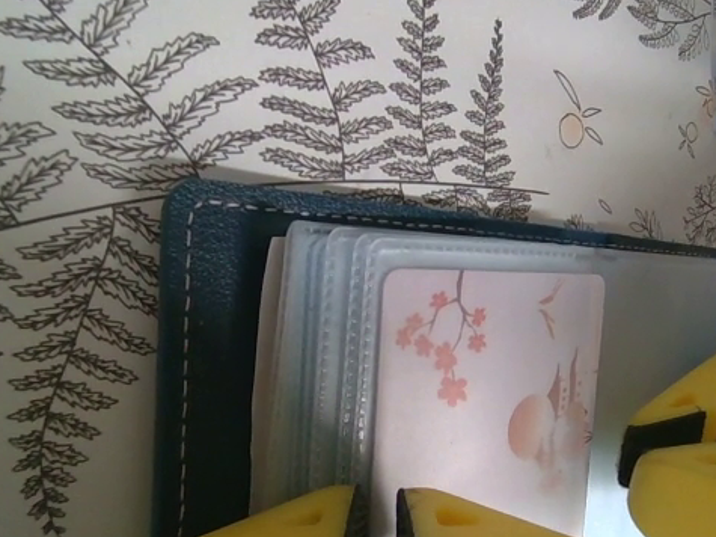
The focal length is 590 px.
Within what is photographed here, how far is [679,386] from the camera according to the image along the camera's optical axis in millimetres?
126

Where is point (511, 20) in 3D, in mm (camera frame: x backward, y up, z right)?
(-121, 51, 31)

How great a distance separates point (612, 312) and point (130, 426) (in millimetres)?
98

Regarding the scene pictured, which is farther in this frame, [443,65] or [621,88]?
[621,88]

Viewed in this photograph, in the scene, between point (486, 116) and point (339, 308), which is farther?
point (486, 116)

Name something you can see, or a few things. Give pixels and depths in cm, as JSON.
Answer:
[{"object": "pale pink credit card", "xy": [493, 373], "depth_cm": 10.5}]

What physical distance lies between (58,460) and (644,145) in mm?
146

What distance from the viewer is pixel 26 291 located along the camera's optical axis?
0.08m

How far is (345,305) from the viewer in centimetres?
9.0

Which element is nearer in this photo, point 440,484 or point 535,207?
point 440,484

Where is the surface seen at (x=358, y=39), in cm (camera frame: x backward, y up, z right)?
(-10.2, 3.9, 0.0)

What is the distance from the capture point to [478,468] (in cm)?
10.4

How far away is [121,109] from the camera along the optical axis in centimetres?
8.2

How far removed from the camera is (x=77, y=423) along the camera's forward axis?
80 mm

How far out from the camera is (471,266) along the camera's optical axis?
0.10m

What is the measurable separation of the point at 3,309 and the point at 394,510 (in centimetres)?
6.5

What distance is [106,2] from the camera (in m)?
0.08

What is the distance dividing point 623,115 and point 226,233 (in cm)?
10.7
